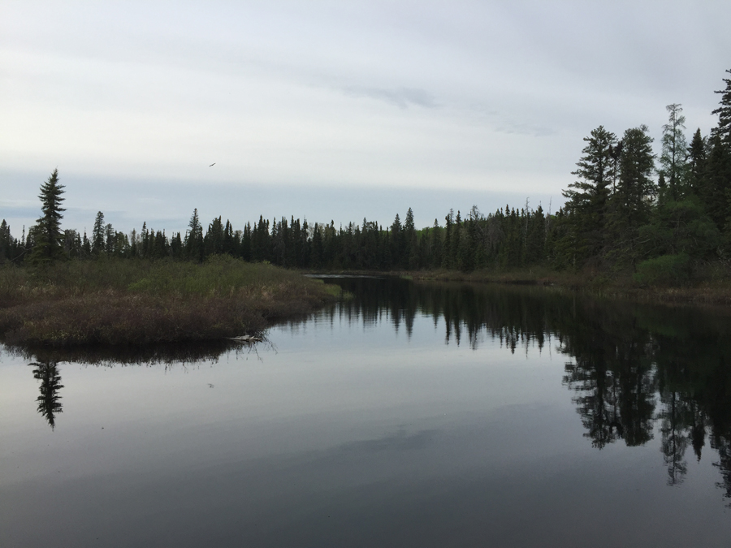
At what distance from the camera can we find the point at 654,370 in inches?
617

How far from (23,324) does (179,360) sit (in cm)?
737

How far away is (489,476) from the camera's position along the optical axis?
8031 millimetres

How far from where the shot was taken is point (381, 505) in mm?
7031

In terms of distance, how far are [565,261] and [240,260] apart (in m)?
41.4

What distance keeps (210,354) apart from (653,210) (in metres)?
45.8

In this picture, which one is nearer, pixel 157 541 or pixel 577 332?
pixel 157 541

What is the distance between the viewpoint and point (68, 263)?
33062 millimetres

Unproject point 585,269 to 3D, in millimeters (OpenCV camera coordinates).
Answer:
(24304, -449, 57844)

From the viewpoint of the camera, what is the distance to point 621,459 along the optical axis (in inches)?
347

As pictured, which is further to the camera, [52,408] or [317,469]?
[52,408]

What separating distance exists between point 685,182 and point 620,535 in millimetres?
54994

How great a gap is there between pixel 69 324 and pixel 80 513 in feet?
43.6

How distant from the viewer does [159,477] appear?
7930mm

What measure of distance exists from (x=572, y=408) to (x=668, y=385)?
12.9 feet

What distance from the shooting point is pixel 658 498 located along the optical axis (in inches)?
289

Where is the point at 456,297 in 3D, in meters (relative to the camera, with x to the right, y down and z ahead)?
(8.33, 2.17, 48.12)

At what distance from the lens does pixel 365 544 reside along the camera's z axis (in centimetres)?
610

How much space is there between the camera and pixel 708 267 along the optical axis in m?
41.4

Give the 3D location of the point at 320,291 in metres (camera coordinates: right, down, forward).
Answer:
(-3.74, 1.42, 43.41)

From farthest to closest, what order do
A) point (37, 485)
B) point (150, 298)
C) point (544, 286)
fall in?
point (544, 286)
point (150, 298)
point (37, 485)

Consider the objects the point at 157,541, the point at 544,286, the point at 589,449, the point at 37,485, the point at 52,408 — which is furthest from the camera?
the point at 544,286

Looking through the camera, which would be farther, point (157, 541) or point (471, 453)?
point (471, 453)
